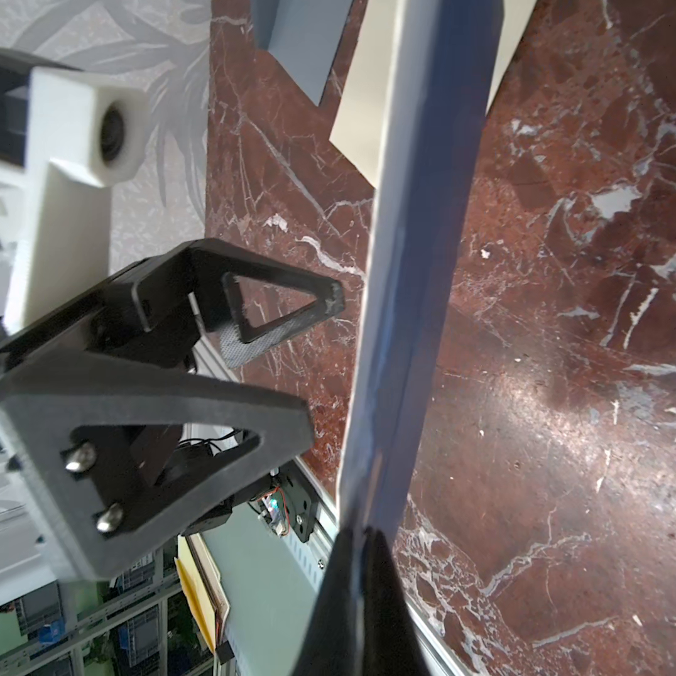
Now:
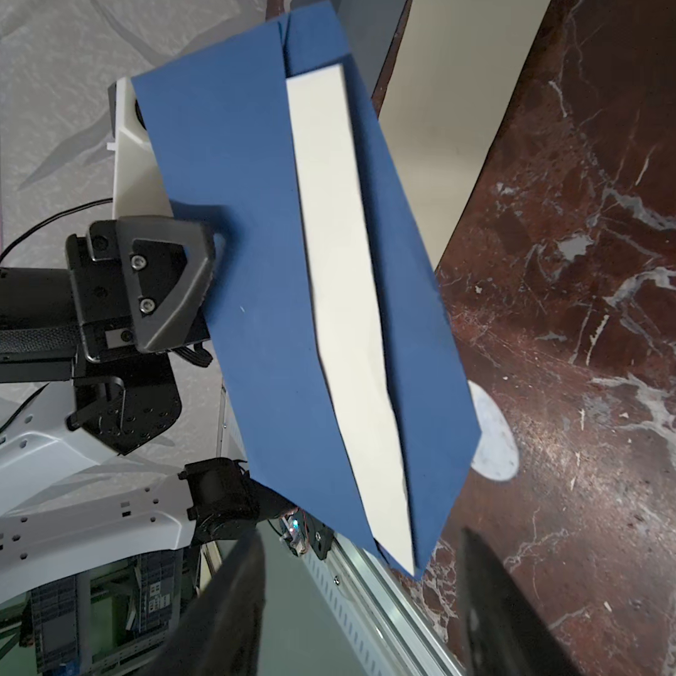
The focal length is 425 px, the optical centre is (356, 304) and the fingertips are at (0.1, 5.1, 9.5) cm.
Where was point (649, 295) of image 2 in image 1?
out of view
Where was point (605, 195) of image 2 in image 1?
[661, 133]
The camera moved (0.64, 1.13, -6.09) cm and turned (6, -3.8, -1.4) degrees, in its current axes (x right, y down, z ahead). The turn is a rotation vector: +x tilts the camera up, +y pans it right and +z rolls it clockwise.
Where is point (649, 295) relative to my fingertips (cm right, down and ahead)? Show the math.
Same point in image 1: out of view, so can't triangulate
Depth ≈ 23.6 cm
Right of the camera = (x - centre x) · depth / focal length = (649 - 356) · 23.6 / 425 = 16.3 cm
Down from the camera = (y - centre y) · depth / focal length = (295 - 304) · 23.6 / 425 = -0.5 cm
Offset = (right, down, depth) - fingertips = (16.3, -0.5, 23.6) - (0.1, 5.1, 9.5) = (16.2, -5.6, 14.1) cm
Is that point where the fingertips would close? no
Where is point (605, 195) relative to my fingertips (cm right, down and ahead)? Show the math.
Same point in image 1: (661, 133)
Lens distortion: small
Corrected for the turn = (661, 133) rotated by (-6, 3.8, 1.4) degrees = (697, 183)
Disparity in x = 697 - 605 = 92 px
Pixels from centre = 697 - 356 = 341 px
Depth = (focal length · move right - pixels from centre · move ahead) / disparity = (425 · 0.64 - 341 · (-6.09)) / 92 = (272 - (-2076.69)) / 92 = 2348.69 / 92 = 25.5 cm
Right of the camera ≈ 15.0 cm
Down from the camera ≈ -6.1 cm
Offset = (right, down, depth) - fingertips = (15.0, -6.1, 25.5) - (0.1, 5.1, 9.5) = (14.9, -11.2, 16.0) cm
Is that point where the fingertips would close? no
